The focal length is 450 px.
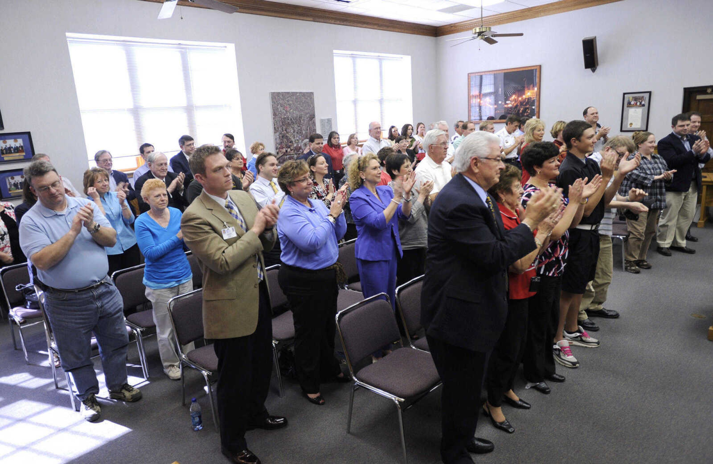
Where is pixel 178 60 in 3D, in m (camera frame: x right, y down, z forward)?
(-2.81, -2.70, 7.11)

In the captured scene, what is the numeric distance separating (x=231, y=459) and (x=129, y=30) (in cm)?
614

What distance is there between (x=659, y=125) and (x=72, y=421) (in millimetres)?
9681

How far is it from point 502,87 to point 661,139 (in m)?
4.31

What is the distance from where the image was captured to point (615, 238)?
6.10m

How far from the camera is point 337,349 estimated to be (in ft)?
12.2

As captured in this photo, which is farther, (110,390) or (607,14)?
(607,14)

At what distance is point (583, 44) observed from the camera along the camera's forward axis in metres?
8.72

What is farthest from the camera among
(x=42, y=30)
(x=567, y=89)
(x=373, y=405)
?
(x=567, y=89)

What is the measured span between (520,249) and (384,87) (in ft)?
30.8

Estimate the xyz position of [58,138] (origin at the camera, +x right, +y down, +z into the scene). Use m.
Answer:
(-3.82, -1.20, 5.79)

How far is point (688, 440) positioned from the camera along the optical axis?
247 centimetres

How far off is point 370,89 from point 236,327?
8.96 metres

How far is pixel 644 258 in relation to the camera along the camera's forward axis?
5.36 meters

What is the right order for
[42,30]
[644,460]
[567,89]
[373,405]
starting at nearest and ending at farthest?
[644,460]
[373,405]
[42,30]
[567,89]

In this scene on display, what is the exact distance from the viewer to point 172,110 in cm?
720

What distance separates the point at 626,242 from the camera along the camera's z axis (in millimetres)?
5324

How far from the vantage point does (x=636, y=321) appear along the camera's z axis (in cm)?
393

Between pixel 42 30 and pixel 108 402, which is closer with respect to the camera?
pixel 108 402

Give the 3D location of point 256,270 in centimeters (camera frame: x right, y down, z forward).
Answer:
(-50, 19, 226)

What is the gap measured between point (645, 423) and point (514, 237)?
65.1 inches

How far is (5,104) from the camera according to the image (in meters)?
5.31

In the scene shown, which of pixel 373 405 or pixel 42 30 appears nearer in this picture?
pixel 373 405
